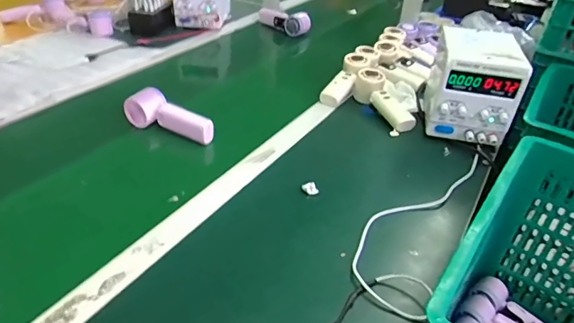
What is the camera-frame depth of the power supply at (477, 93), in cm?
77.4
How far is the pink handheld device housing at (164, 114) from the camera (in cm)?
74.9
